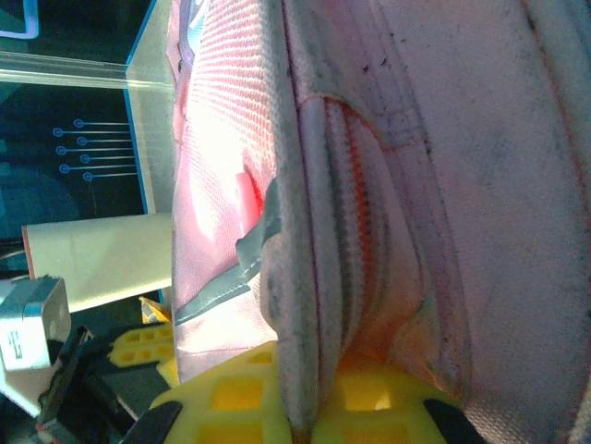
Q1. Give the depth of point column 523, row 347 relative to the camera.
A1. Around 78 millimetres.

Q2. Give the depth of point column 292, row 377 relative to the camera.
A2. Around 61 millimetres.

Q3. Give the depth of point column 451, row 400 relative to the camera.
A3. Around 62 millimetres.

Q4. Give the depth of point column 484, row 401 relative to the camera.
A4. Around 84 millimetres.

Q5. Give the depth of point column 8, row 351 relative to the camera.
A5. Around 203 millimetres.

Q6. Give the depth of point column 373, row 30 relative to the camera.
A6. Around 83 millimetres.

